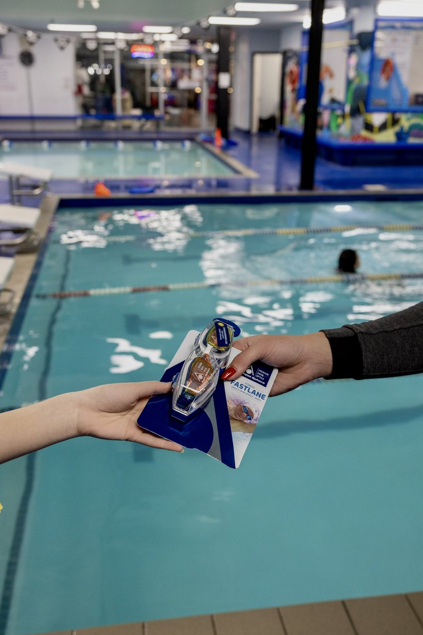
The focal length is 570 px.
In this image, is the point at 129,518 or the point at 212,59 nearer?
the point at 129,518

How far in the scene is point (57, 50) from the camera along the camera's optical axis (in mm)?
18289

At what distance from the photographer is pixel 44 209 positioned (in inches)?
299

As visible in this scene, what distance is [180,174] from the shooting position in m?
11.1

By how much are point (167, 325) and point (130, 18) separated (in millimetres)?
2516

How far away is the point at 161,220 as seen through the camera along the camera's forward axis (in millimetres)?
7842

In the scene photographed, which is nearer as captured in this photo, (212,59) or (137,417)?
(137,417)

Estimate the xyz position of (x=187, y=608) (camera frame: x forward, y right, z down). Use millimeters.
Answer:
(2099, -90, 1077)

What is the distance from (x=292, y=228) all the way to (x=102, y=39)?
14005 millimetres

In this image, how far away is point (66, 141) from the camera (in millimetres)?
17073

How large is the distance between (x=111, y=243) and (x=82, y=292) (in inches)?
67.1

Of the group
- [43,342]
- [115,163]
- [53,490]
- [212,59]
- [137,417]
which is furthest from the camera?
[212,59]

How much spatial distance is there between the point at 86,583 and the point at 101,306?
9.86ft

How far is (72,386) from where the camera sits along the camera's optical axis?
12.1 feet

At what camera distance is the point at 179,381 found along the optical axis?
4.41 feet

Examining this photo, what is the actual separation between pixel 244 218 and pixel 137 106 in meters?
13.5

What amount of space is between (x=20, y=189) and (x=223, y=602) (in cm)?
776

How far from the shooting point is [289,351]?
1.58 meters

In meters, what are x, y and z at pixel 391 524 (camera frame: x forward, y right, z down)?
(2.56, 0.81, 0.93)

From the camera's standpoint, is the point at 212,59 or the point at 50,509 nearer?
the point at 50,509

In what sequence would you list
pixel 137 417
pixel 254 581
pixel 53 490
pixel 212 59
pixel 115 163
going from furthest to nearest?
1. pixel 212 59
2. pixel 115 163
3. pixel 53 490
4. pixel 254 581
5. pixel 137 417

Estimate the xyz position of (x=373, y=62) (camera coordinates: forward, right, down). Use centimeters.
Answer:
(1211, 347, -545)

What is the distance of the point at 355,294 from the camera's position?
5.23 m
